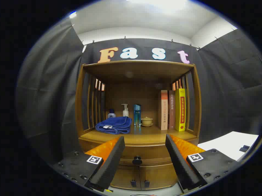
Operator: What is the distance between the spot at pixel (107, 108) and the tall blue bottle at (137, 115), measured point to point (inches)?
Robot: Looks like 10.4 inches.
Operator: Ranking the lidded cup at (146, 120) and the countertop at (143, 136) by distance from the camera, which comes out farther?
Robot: The lidded cup lies farther out.
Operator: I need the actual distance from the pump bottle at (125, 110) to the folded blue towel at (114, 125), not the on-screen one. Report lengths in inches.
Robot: approx 8.7 inches
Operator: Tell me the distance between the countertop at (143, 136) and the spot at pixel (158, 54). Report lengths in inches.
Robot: It's about 44.2 inches.
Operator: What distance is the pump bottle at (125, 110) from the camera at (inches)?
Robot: Somewhere near 26.8 inches.
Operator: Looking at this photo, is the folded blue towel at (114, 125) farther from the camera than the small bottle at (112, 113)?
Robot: no
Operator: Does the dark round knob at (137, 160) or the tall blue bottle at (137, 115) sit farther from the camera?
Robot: It's the tall blue bottle.
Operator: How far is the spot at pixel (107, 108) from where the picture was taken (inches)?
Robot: Its depth is about 28.8 inches.
